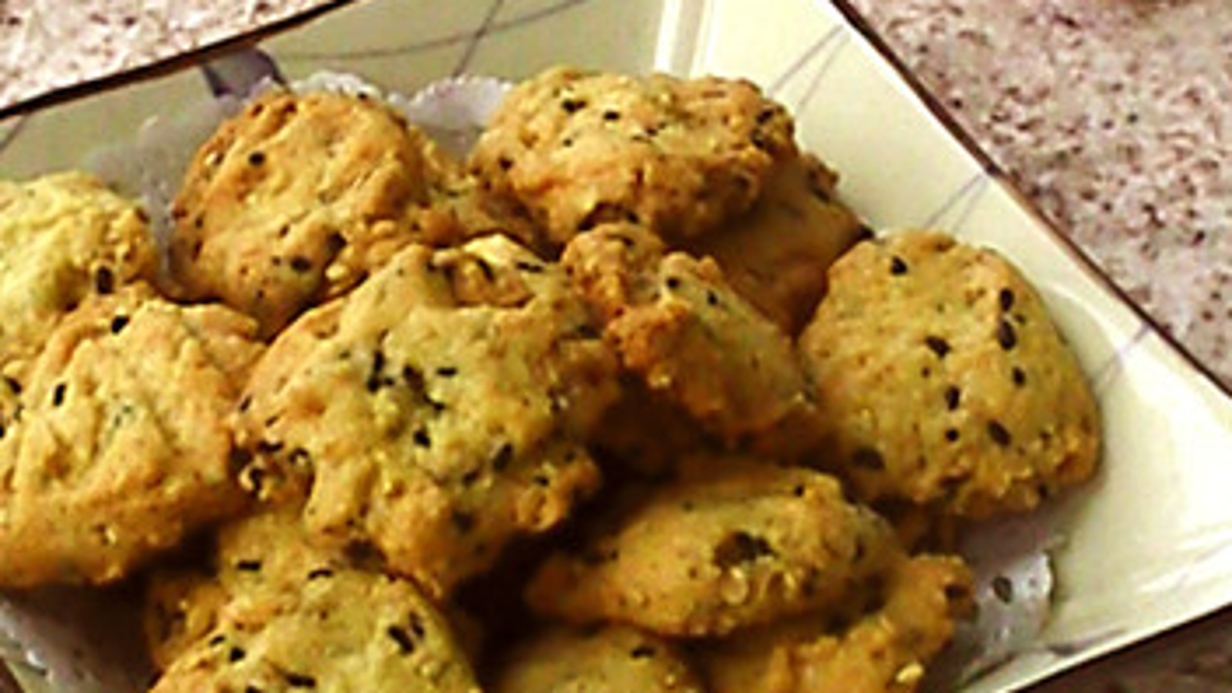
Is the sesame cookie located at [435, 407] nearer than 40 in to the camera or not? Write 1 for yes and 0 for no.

1

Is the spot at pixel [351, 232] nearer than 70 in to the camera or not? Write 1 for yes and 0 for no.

1

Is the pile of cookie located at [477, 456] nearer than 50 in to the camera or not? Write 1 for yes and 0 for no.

1

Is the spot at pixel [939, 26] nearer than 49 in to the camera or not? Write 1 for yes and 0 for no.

1

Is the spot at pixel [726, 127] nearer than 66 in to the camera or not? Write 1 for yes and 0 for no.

1

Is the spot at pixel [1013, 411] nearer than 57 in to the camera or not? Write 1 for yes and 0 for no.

1

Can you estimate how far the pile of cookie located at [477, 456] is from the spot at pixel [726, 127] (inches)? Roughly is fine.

3 in

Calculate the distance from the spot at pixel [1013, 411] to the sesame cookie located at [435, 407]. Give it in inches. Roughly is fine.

3 in

